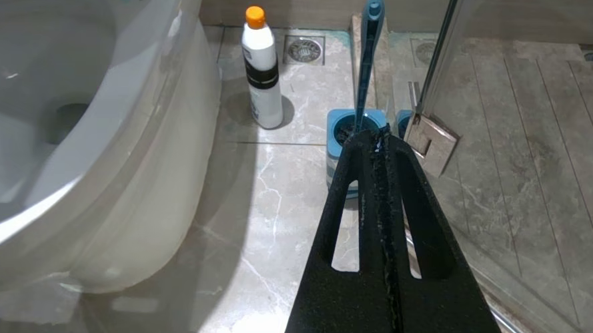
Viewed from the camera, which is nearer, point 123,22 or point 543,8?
point 543,8

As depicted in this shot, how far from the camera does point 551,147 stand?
40.4cm

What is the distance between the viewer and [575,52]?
32.9cm

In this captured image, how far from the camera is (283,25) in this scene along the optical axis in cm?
105.1

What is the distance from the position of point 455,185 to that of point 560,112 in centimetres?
18.4

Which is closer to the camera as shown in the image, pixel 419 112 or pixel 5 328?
pixel 419 112

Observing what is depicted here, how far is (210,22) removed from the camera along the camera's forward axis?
1.06 meters

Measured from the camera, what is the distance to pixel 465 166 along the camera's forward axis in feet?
1.65

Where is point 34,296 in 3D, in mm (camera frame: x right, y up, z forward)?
(-425, -213, 727)

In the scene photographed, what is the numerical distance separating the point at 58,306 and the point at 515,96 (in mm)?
739

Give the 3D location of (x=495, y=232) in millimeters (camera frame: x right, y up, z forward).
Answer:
(264, -87, 545)

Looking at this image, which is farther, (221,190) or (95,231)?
(221,190)

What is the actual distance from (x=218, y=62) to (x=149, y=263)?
49.2 cm

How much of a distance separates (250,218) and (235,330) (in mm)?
195

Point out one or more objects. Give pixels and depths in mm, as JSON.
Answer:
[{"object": "cleaner bottle", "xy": [261, 69], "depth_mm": 760}]

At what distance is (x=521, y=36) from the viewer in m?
0.35

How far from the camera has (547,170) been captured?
16.70 inches

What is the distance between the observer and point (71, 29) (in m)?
0.62
